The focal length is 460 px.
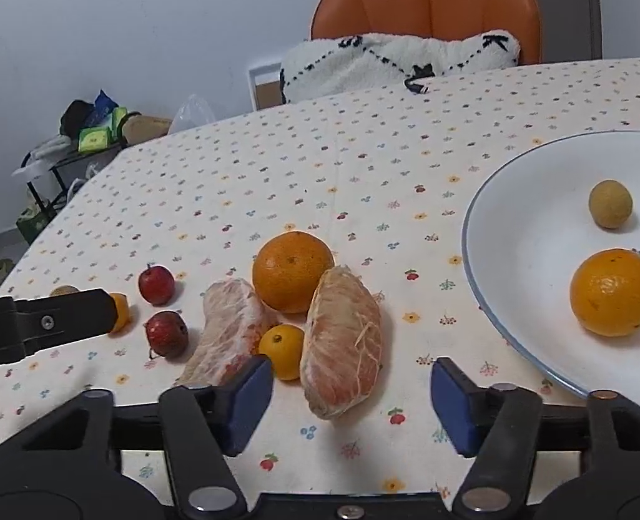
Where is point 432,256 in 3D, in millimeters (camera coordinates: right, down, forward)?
(63, -2, 259)

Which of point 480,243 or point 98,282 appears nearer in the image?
point 480,243

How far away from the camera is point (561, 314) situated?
0.633 feet

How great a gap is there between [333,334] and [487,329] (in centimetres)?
7.4

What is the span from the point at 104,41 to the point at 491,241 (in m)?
1.975

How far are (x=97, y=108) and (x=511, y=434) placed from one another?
80.12 inches

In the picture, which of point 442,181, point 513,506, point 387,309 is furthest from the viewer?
point 442,181

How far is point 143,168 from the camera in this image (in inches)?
19.87

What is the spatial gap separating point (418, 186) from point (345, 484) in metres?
0.216

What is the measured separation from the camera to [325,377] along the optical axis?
0.182m

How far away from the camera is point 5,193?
2196 millimetres

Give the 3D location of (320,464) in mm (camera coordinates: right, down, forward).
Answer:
(-1, 83, 178)

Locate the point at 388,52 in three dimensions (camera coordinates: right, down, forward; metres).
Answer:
(0.124, -0.390, 0.808)

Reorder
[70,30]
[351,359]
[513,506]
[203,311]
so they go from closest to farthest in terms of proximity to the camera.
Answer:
[513,506]
[351,359]
[203,311]
[70,30]

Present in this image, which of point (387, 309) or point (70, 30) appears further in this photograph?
point (70, 30)

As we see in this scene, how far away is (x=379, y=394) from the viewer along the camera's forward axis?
198 mm

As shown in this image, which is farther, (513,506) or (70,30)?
(70,30)

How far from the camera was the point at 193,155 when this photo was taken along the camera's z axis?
1.616ft

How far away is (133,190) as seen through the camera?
461 mm

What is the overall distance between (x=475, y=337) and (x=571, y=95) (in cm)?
30.7

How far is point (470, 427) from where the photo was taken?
91 mm

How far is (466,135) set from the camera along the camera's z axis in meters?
0.367

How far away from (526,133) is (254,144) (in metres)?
0.264
